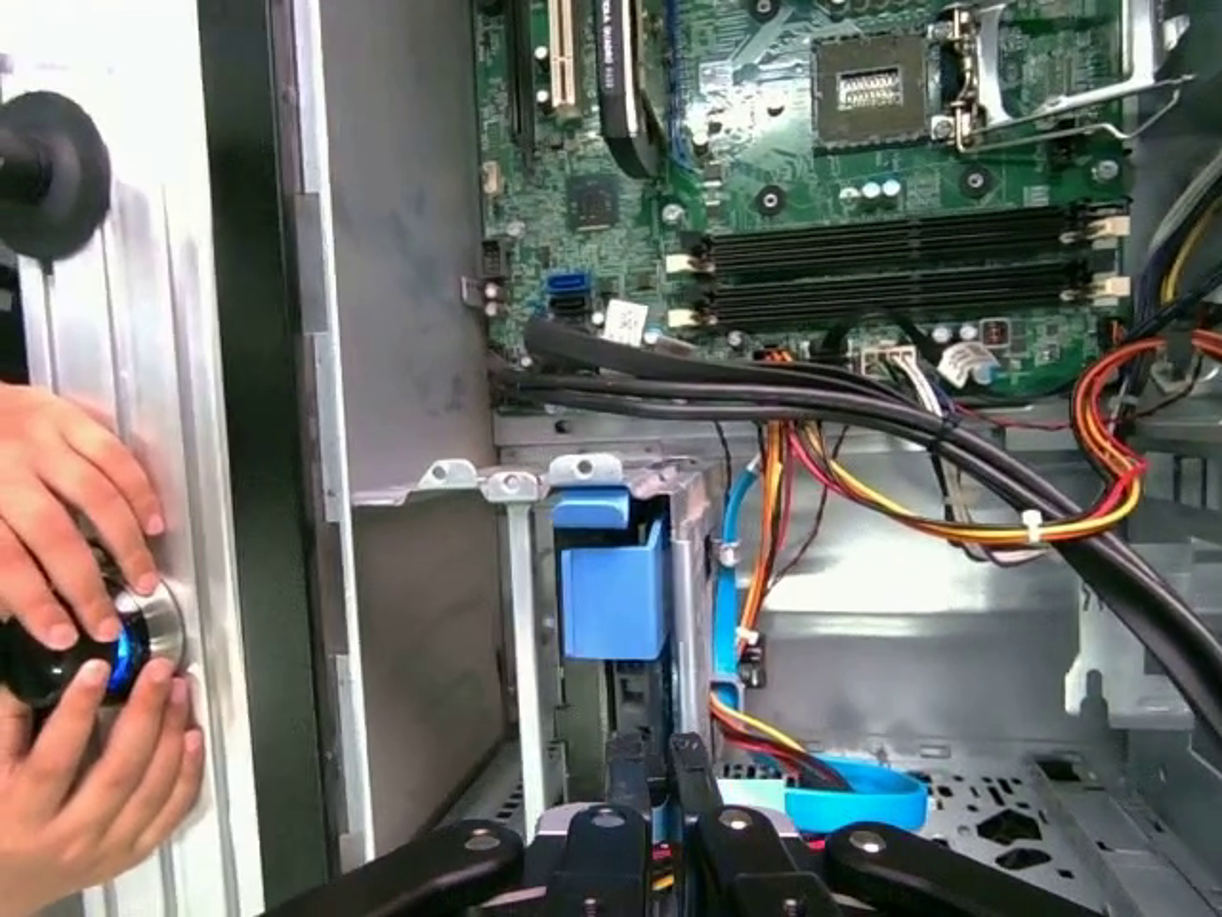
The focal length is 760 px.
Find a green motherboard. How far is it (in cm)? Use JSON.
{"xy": [799, 109], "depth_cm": 29.2}
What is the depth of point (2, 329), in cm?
46.7
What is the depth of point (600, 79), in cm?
23.8
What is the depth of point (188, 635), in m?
0.389
